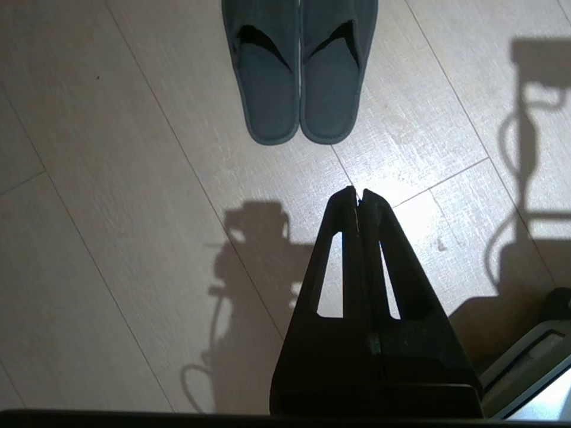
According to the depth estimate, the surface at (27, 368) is 24 inches from the camera.
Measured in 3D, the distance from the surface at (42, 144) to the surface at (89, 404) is 16 inches.
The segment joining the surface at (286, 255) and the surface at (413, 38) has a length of 15 inches.
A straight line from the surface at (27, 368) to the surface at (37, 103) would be 16 inches long.
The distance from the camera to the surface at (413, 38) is 22 inches.
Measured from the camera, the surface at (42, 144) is 24 inches away.
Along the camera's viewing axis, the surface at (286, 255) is 22 inches out.
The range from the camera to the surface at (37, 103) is 24 inches.
